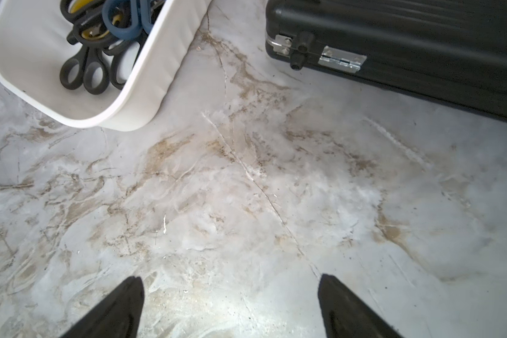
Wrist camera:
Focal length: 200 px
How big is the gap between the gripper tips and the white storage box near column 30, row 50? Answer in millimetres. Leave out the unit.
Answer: 296
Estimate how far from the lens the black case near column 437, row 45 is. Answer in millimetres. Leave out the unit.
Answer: 131
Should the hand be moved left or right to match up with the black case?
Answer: right
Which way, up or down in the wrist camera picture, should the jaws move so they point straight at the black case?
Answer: up
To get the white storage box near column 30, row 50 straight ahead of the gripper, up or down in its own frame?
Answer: up
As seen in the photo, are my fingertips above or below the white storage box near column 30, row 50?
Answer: below
